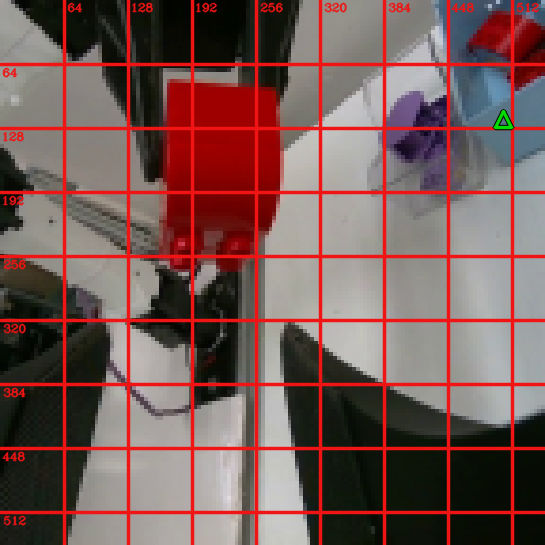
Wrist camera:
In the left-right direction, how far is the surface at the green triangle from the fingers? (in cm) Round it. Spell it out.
right: twenty-three centimetres
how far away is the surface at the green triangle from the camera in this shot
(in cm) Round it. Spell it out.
thirty-four centimetres
